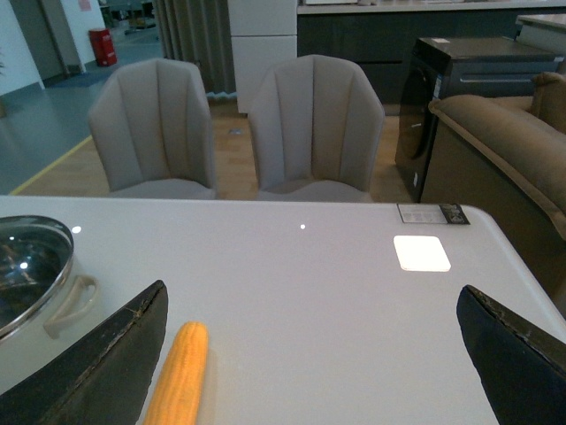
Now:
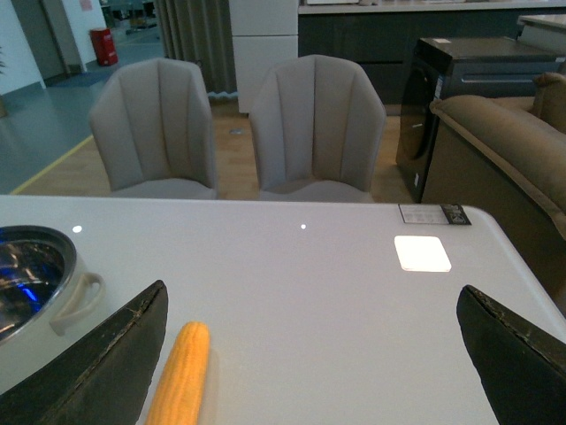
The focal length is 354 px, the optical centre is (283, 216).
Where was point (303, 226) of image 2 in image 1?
[303, 226]
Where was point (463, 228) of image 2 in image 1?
[462, 228]
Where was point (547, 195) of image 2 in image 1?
[546, 194]
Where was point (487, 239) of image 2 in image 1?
[486, 239]
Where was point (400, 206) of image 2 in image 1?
[398, 206]
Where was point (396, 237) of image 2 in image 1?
[395, 237]
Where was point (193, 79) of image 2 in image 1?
[191, 79]
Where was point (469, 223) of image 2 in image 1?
[467, 223]
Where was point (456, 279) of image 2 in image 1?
[456, 279]
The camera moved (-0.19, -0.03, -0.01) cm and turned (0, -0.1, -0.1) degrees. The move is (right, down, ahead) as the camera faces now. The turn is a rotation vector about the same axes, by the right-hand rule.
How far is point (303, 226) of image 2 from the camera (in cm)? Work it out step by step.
In image 1: (303, 226)
Lens distortion: small
With the camera's turn undone = (303, 226) rotated by (0, 0.1, 0.1) degrees = (304, 226)
Disparity in x = 304 - 303 = 1 px, too small to triangulate
Depth by eye: about 72.8 cm
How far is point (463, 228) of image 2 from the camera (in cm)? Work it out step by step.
In image 1: (462, 228)
Lens distortion: small
With the camera's turn undone = (462, 228) rotated by (0, 0.1, 0.1) degrees = (463, 228)
Disparity in x = 463 - 463 = 0 px, too small to triangulate
Depth by eye: about 71.5 cm
